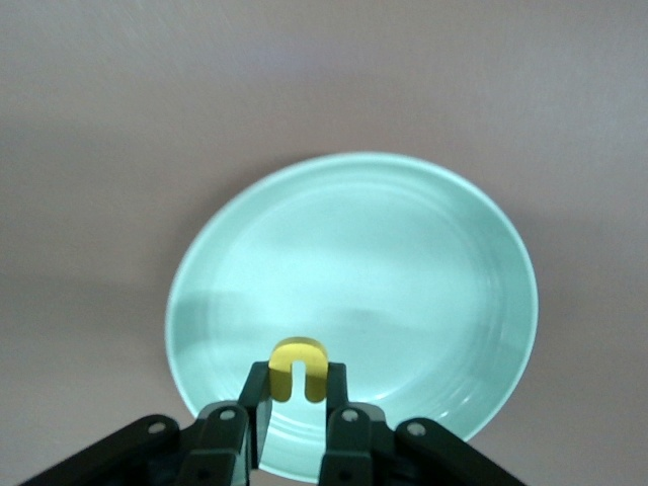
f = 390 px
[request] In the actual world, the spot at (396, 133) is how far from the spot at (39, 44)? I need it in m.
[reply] Around 0.172 m
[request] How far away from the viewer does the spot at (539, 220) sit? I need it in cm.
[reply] Around 22.3 cm
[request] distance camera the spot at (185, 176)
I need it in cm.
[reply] Around 20.1 cm
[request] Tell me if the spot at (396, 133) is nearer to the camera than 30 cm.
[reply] Yes
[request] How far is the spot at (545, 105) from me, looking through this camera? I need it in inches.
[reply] Around 8.0 in
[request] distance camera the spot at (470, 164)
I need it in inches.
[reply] Around 8.3 in
